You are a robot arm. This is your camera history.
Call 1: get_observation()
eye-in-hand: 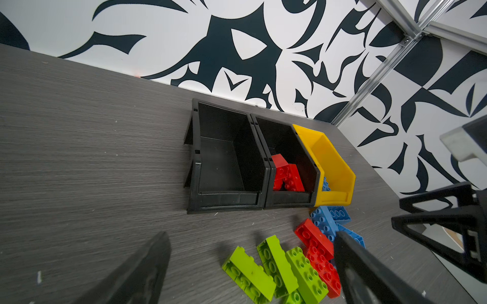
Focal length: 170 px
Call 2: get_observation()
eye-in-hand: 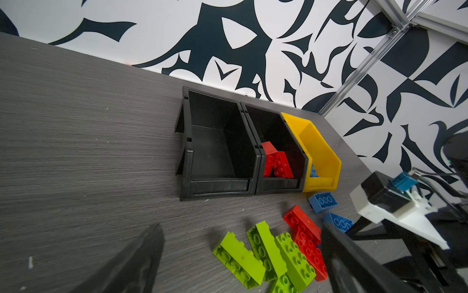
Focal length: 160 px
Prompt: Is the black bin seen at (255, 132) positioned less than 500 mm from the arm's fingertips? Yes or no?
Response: yes

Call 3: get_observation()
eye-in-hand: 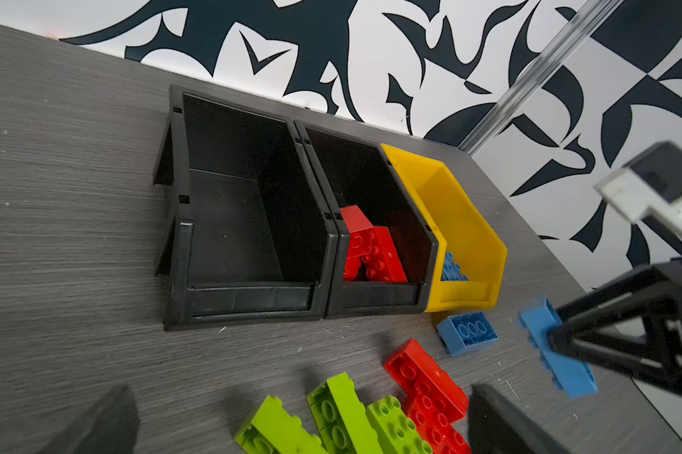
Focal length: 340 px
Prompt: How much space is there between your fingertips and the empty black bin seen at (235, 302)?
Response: Looks like 157 mm.

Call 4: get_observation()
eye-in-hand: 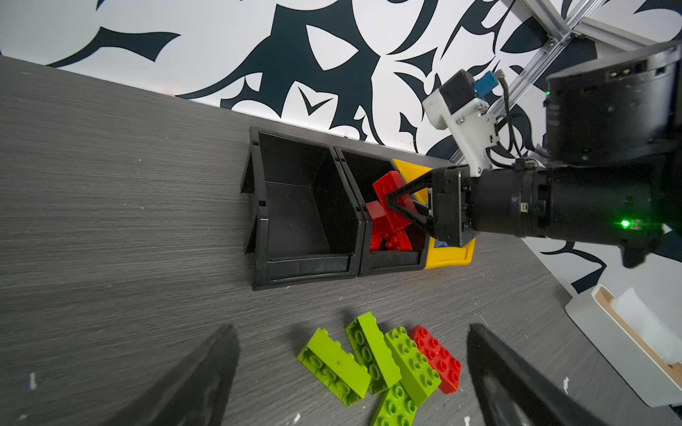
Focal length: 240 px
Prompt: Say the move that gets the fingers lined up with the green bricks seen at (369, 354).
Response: The offset is 23 mm right and 157 mm down.

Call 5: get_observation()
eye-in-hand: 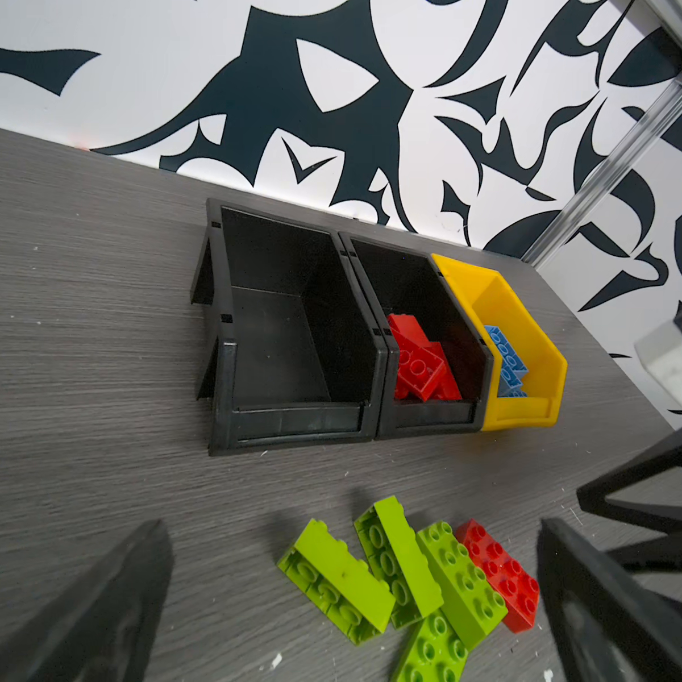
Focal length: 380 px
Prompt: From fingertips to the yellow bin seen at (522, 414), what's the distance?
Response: 341 mm, roughly.

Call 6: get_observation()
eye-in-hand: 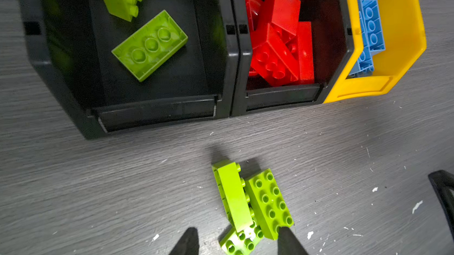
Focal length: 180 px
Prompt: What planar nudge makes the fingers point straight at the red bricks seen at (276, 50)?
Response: About 39 mm right and 78 mm up.

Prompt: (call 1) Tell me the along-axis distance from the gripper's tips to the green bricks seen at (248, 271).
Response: Close to 63 mm.

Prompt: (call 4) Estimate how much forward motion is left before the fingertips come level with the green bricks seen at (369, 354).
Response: 96 mm along the approach axis.

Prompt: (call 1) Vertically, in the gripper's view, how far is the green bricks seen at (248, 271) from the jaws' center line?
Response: Jog 139 mm down.

